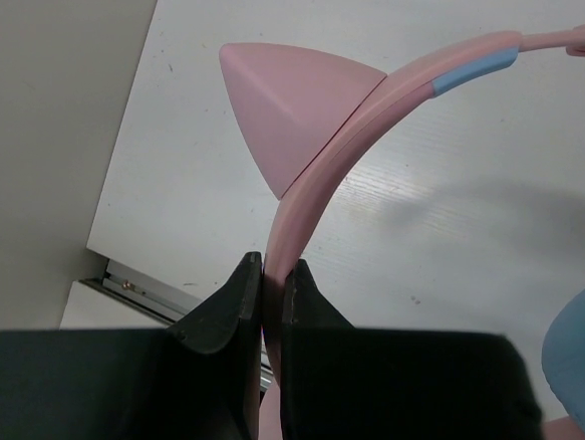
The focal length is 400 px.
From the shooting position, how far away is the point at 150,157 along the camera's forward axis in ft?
1.52

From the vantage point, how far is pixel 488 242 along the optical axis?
0.35m

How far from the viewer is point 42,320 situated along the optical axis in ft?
1.53

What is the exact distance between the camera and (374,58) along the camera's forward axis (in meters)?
0.39

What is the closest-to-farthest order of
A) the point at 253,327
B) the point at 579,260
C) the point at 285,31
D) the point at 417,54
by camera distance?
the point at 253,327
the point at 579,260
the point at 417,54
the point at 285,31

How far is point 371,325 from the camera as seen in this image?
14.84 inches

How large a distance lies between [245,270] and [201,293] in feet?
1.09

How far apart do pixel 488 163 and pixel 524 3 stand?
14.6cm

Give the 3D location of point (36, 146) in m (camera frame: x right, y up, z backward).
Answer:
(-0.260, 0.075, -0.397)

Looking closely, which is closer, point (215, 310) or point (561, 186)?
point (215, 310)

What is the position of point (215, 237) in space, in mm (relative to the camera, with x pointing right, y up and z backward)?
(-85, -19, -433)

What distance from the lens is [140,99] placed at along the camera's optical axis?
47.3cm

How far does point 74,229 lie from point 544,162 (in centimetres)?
50.1

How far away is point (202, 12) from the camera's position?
45.3cm

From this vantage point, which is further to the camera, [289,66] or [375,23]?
[375,23]

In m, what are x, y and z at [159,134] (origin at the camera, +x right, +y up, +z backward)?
(-0.157, 0.101, -0.462)

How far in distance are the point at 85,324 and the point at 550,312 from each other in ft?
1.61

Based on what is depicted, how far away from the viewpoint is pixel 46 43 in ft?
1.23

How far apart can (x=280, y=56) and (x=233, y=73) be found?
16mm

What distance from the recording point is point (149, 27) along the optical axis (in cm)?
48.0

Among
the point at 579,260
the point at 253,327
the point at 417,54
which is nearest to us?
the point at 253,327

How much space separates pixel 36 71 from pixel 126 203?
0.16 meters

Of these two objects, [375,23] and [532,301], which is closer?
[532,301]
